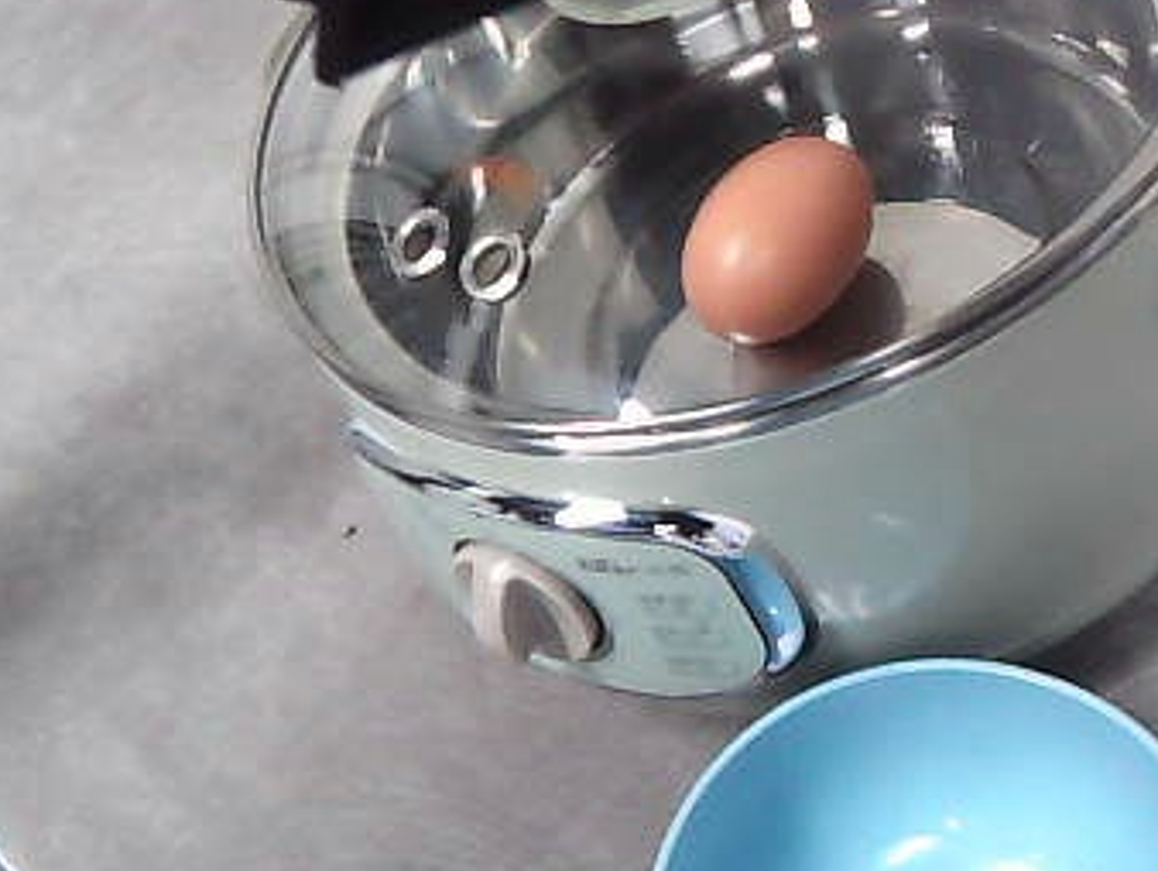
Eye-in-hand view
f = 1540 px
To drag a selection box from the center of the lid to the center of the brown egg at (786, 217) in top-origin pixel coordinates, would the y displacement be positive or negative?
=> positive
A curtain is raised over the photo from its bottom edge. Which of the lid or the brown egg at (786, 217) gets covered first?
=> the brown egg
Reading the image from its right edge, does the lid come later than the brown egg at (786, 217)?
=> no
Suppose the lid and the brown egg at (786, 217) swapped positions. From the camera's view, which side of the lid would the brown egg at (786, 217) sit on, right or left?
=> right
